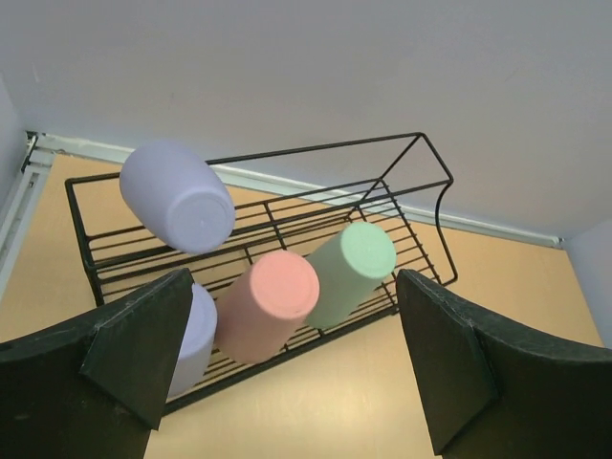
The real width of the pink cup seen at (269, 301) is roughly 6.5 cm.
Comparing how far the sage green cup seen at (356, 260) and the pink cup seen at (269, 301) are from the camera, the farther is the sage green cup.
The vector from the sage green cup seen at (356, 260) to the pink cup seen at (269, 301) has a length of 9.6 cm.
